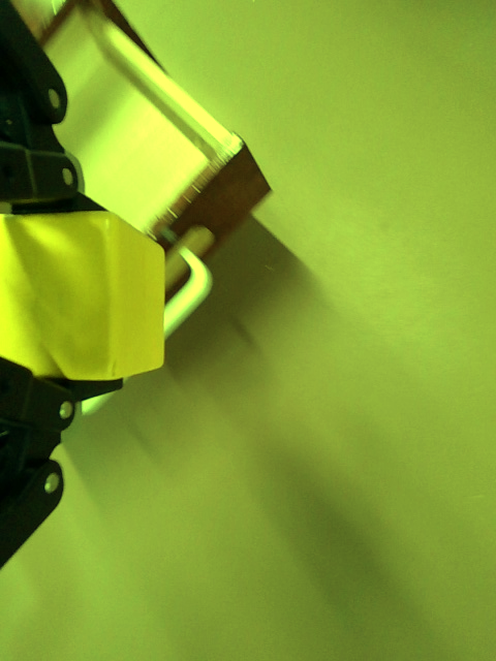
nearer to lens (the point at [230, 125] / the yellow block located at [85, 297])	the yellow block located at [85, 297]
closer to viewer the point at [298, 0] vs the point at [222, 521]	the point at [222, 521]
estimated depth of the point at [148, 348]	152 mm
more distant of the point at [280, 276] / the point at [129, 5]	the point at [129, 5]
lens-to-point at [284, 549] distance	371 mm
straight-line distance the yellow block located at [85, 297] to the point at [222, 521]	342 mm
